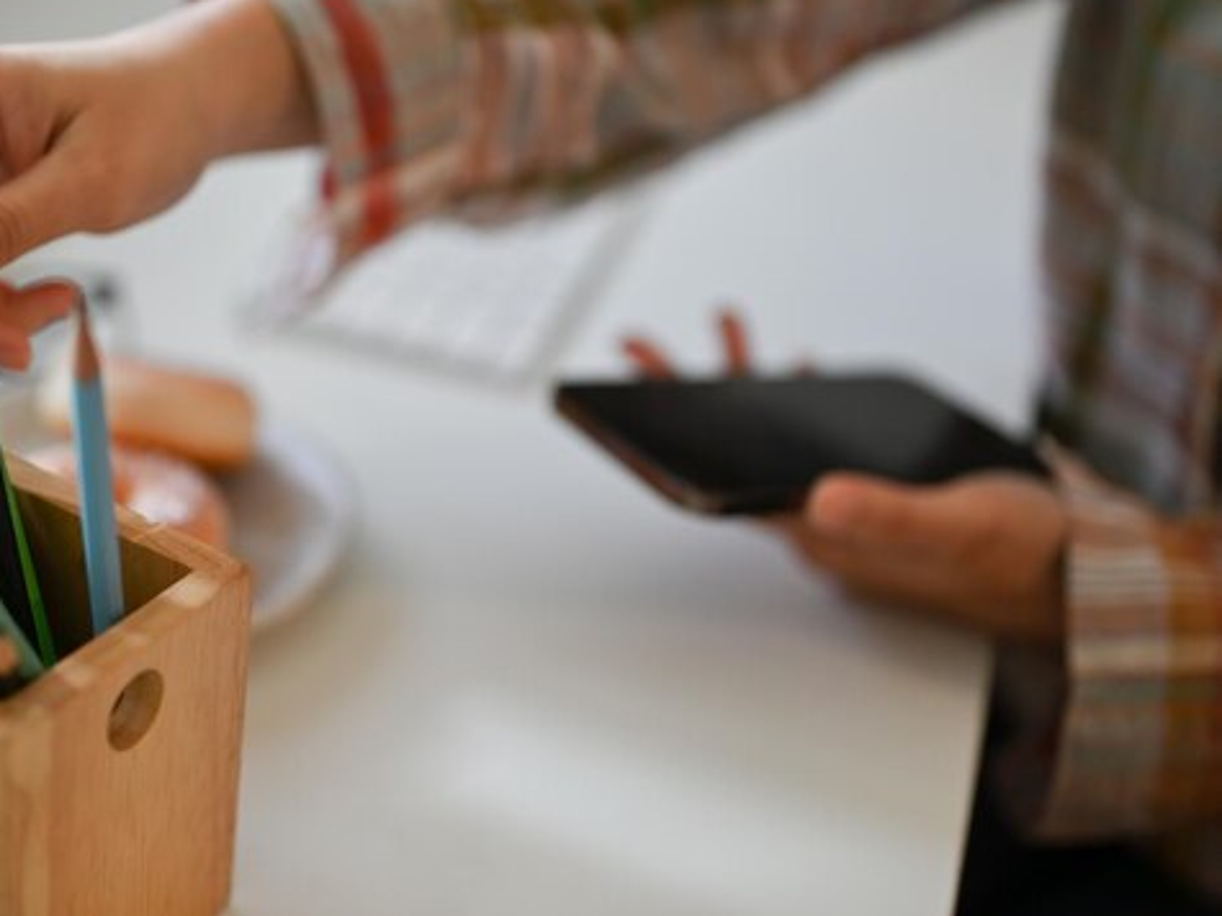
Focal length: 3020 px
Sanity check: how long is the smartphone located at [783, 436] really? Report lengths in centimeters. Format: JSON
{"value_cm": 15.2}
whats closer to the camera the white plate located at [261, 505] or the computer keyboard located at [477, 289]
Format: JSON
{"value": "white plate"}
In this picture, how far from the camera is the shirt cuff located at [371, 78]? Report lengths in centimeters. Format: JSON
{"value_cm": 90.0}
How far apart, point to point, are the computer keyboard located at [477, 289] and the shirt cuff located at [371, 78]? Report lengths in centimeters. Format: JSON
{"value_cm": 24.1}
